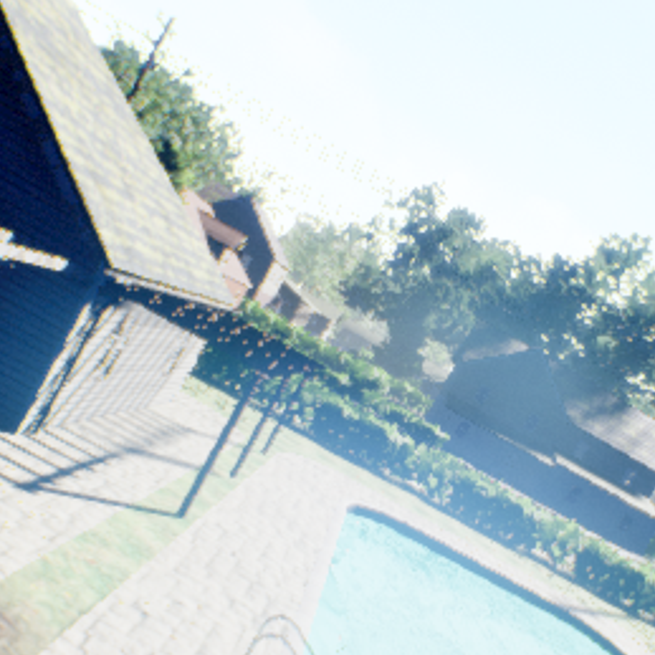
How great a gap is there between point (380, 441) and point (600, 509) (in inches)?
1454

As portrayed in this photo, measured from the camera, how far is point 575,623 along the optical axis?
24.5 meters

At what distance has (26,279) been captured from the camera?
50.0 feet

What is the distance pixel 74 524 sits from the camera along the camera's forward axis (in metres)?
12.4

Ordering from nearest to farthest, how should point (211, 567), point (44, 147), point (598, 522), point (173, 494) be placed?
point (211, 567) < point (44, 147) < point (173, 494) < point (598, 522)

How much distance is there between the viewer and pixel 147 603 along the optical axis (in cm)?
1090

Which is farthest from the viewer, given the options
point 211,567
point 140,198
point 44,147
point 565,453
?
point 565,453

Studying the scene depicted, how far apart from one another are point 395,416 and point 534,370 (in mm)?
22898

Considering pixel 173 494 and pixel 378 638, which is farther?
pixel 378 638

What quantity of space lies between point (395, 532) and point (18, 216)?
15050mm

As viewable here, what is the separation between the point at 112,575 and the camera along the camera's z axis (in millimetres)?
11356

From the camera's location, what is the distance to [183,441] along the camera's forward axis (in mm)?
20995

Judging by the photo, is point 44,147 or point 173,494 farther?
point 173,494

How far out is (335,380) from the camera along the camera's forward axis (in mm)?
50211

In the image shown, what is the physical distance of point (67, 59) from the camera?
57.9ft

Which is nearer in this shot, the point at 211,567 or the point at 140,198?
the point at 211,567

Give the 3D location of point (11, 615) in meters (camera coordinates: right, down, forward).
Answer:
(-3.37, 3.19, 9.12)

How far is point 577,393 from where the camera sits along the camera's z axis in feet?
233

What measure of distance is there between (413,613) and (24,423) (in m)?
14.9

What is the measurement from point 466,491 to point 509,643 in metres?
8.46

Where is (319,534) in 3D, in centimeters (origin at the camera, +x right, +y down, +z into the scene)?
(-10, 492, 1868)

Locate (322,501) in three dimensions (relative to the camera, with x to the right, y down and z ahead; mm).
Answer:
(-45, 4914, 22196)

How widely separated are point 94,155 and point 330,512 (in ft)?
34.3
